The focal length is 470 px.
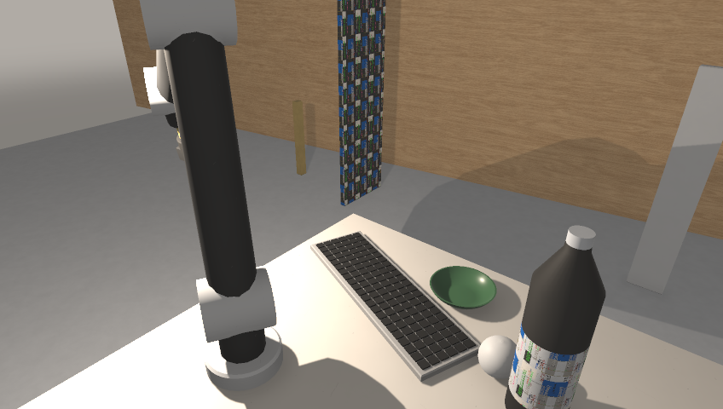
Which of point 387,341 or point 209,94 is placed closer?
point 209,94

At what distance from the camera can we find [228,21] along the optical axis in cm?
56.0

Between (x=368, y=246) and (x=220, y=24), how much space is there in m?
0.617

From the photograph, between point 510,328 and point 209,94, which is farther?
point 510,328

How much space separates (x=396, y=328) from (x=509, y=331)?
0.206 metres

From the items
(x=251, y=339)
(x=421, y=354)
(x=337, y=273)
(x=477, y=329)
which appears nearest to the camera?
(x=251, y=339)

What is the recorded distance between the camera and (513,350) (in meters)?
0.725

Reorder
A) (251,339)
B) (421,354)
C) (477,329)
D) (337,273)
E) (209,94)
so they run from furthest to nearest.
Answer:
(337,273), (477,329), (421,354), (251,339), (209,94)

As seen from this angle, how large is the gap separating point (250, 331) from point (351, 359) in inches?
7.26

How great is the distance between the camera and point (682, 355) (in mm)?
797

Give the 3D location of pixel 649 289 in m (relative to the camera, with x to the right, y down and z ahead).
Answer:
(1.426, 0.420, 2.314)

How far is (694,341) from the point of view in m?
2.012

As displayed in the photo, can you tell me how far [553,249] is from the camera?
2.636m

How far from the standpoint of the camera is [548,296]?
57.0 cm

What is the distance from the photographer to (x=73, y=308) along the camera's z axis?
7.147 feet

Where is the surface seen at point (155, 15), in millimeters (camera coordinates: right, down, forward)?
(-233, -213, 527)

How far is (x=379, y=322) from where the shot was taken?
33.26 inches

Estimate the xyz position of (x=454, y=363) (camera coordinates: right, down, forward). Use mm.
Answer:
(154, 262, 769)

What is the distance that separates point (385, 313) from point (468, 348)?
161 millimetres

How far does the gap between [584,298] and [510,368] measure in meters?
0.217

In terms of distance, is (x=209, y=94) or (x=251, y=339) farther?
(x=251, y=339)

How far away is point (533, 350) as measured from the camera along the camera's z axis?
2.015ft

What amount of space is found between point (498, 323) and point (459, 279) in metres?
0.129
